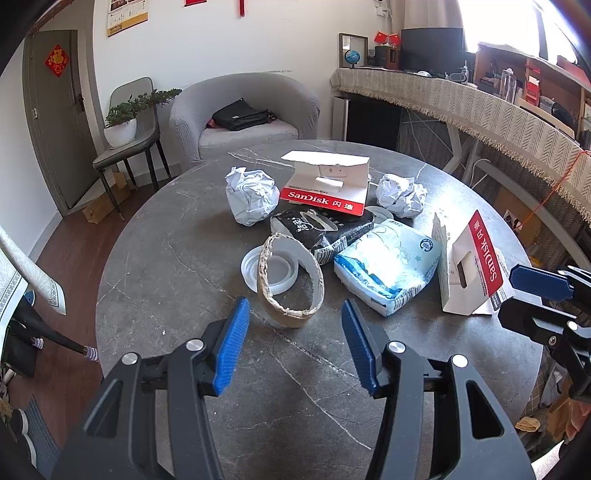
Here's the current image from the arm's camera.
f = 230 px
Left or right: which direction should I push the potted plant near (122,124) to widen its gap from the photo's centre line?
left
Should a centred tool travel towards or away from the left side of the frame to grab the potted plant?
towards
